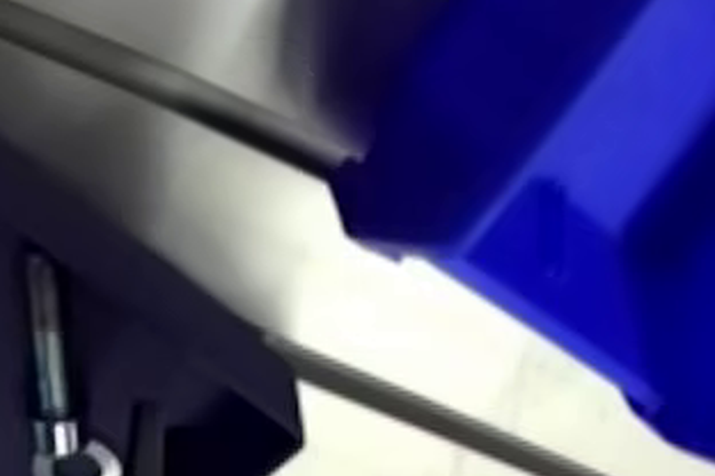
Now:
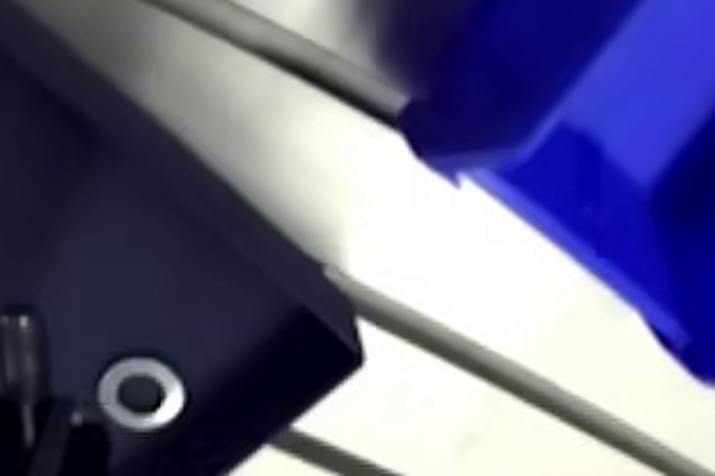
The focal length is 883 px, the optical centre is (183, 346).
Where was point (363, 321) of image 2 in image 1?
[307, 387]
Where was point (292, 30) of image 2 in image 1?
[215, 85]
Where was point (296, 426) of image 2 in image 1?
out of view
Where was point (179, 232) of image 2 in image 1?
[104, 307]
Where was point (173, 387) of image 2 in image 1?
[109, 463]
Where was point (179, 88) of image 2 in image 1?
[95, 152]
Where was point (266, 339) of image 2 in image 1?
[206, 413]
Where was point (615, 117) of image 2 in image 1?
[583, 160]
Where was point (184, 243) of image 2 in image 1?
[110, 318]
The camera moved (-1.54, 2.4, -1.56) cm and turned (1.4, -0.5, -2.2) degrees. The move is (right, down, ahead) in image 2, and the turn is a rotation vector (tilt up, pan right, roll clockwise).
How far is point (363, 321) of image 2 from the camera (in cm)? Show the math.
Match in image 1: (307, 387)
Lens distortion: small
Without the rotation = (307, 387) rotated by (-1.4, 0.5, 2.2) degrees = (313, 414)
Disparity in y = 414 - 321 = 93 px
Pixels from centre = 414 - 346 = 68 px
Depth = (focal length * move down - pixels from centre * move ahead) / disparity = (883 * 2.4 - 68 * (-1.56)) / 93 = (2119.2 - (-106.08)) / 93 = 2225.28 / 93 = 23.9 cm
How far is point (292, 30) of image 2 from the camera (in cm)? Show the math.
Match in image 1: (215, 85)
Lens distortion: too large to triangulate
Estimated depth: about 19.7 cm
